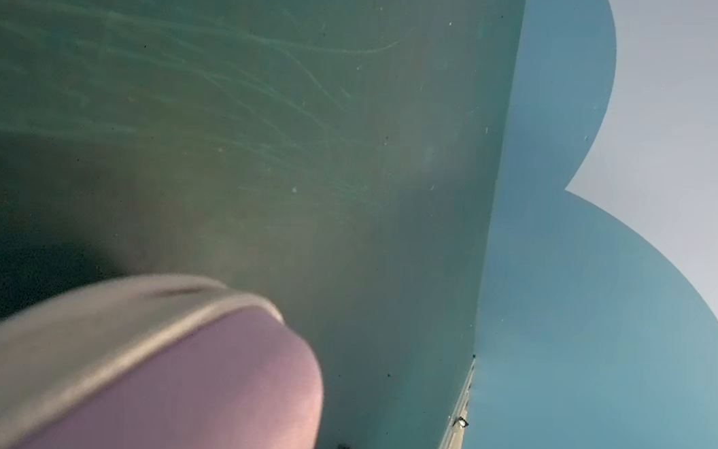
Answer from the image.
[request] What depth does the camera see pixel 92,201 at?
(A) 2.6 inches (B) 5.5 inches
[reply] A
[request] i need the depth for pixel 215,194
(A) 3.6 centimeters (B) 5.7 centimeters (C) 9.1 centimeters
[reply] C
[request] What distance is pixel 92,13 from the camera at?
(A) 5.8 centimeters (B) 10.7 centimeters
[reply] A
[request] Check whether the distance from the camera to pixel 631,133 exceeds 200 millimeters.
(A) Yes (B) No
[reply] A
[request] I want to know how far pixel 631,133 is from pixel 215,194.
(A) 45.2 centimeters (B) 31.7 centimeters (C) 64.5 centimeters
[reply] A
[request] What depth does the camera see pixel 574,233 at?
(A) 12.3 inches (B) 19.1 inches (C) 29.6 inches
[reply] B
